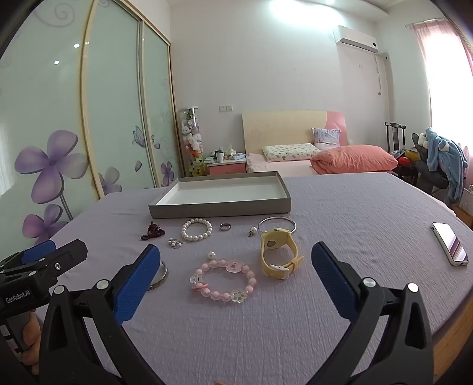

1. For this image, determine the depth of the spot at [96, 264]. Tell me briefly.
About 0.8 feet from the camera.
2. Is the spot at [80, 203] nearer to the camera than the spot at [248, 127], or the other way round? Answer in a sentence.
The spot at [80, 203] is closest.
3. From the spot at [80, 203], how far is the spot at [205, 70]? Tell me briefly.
Roughly 7.2 feet.
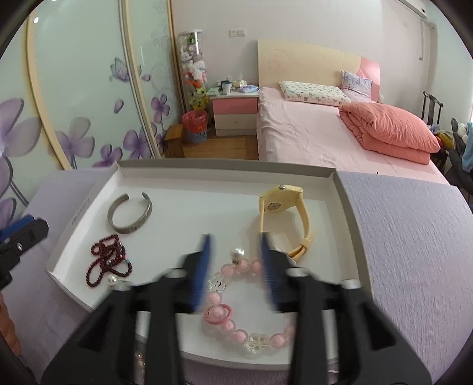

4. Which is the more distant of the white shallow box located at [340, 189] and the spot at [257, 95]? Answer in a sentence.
The spot at [257, 95] is the more distant one.
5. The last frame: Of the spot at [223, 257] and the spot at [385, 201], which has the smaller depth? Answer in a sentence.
The spot at [223, 257] is closest.
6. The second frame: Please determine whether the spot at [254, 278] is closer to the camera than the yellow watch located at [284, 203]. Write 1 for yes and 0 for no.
1
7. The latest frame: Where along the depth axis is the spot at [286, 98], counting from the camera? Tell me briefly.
Approximately 4.5 feet.
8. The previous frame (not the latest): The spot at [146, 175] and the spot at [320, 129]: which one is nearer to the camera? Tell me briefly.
The spot at [146, 175], it seems.
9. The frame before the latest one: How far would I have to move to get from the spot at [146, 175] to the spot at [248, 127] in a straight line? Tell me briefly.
Straight line: 4.6 feet.
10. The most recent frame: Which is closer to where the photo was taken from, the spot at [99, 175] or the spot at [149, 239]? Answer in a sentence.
The spot at [149, 239] is nearer the lens.
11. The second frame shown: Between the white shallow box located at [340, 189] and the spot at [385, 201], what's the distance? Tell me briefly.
Best guess: 0.3 feet.
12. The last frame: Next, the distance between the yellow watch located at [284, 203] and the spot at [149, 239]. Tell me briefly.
Estimated: 0.5 feet.
